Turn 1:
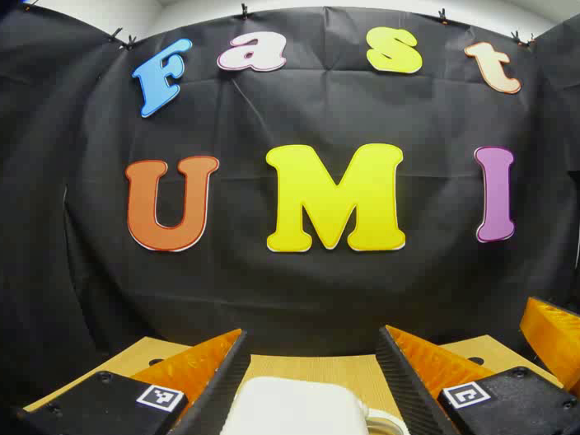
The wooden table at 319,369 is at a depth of 59.6 cm.
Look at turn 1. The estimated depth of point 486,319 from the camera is 62.0 cm.
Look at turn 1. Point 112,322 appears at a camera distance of 70.3 cm.
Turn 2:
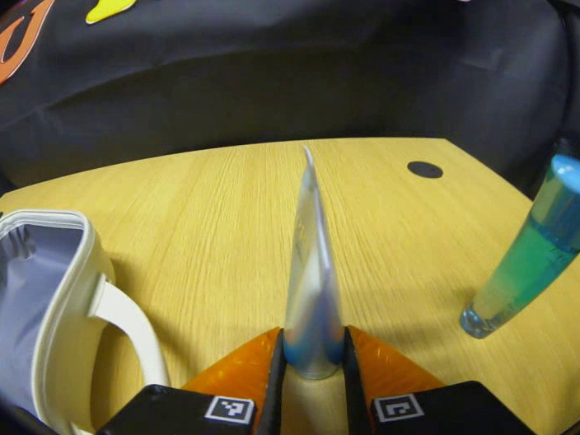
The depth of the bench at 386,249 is 21.7 cm.
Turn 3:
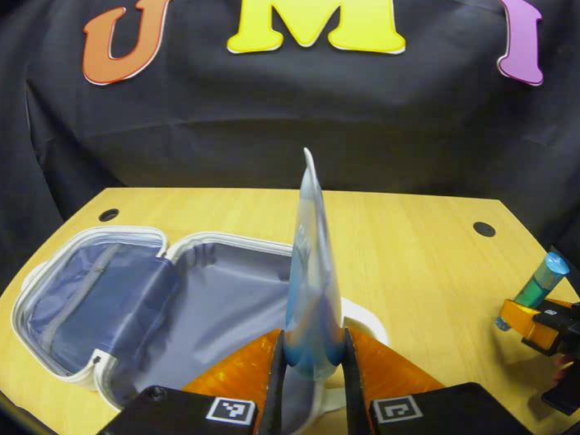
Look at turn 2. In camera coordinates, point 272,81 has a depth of 36.0 cm.
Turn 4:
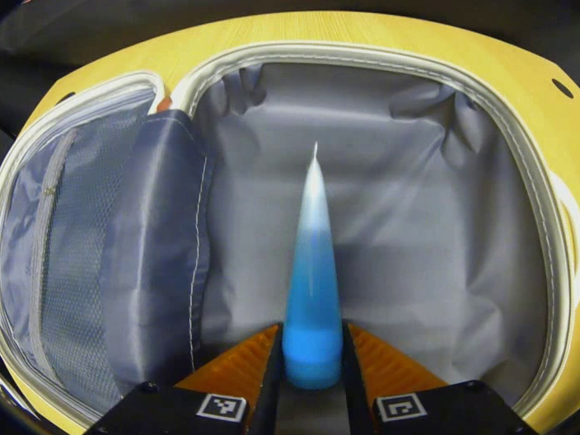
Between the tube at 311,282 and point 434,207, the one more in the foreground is the tube at 311,282.
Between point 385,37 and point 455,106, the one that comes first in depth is point 455,106.
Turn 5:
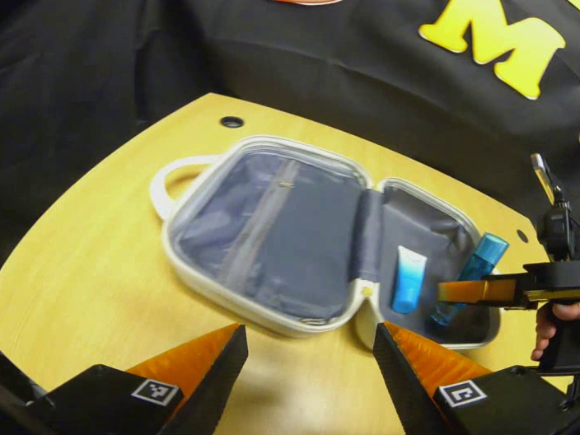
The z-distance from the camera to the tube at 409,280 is 31.7 cm.
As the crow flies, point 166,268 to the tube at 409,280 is 30.0 cm.
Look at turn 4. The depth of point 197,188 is 13.4 cm.
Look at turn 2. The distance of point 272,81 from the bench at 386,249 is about 32.6 cm.
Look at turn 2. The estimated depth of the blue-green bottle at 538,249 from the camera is 8.2 cm.
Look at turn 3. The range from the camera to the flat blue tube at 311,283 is 9.1 cm.
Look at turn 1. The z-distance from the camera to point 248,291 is 67.7 cm.
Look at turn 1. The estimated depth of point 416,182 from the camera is 65.3 cm.
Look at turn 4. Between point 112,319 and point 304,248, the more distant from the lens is point 304,248.
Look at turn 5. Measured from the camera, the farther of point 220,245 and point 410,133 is point 410,133.
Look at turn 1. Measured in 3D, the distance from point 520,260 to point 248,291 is 86.9 cm.
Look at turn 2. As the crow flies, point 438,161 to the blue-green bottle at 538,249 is 32.6 cm.
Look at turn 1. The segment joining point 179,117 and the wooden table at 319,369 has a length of 92.2 cm.
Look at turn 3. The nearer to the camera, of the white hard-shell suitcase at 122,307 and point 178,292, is the white hard-shell suitcase at 122,307.
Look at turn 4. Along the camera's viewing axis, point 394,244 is 15.0 cm out.
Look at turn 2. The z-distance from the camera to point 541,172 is 50.6 cm.
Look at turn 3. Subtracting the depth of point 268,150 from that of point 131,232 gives -16.6 cm.
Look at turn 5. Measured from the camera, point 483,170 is 57.4 cm away.
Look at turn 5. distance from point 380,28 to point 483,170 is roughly 49.9 cm
